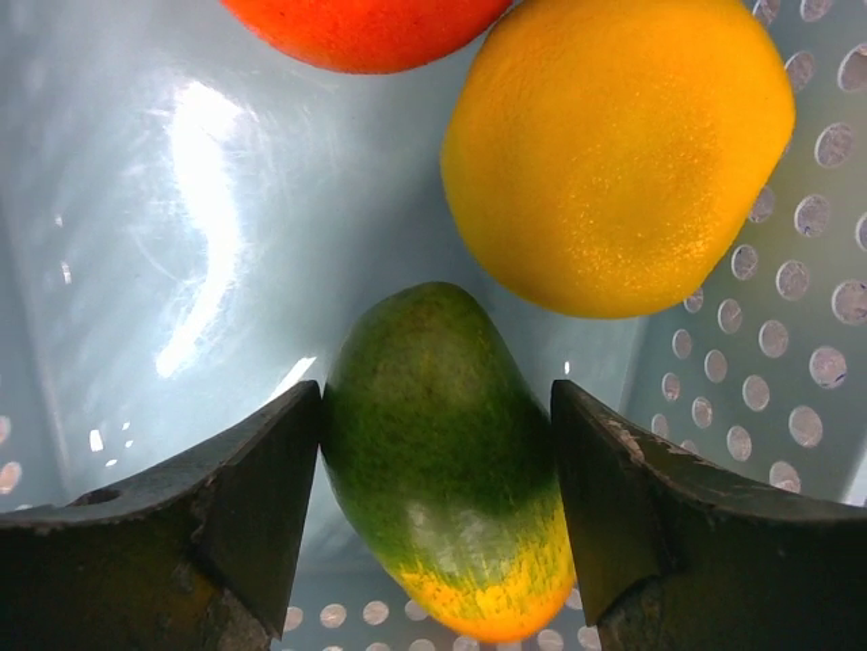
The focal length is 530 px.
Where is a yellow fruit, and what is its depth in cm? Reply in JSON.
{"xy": [618, 134], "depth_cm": 9.8}
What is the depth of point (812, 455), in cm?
12.8
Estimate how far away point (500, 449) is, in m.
0.121
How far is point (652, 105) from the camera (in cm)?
9.7
